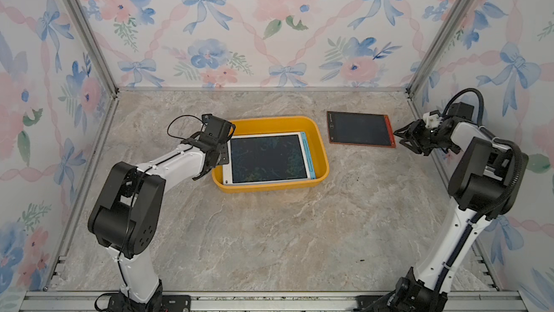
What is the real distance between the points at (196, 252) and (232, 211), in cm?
14.8
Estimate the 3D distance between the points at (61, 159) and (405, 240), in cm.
101.6
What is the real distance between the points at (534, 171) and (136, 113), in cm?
116.9
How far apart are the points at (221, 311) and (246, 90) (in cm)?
75.5
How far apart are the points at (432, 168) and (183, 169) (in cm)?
82.7
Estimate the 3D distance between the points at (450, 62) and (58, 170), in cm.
128.6
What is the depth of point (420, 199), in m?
0.944
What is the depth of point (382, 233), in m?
0.884
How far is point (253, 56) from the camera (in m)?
1.153
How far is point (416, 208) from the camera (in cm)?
92.9
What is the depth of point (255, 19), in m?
1.035
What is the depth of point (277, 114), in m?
1.159
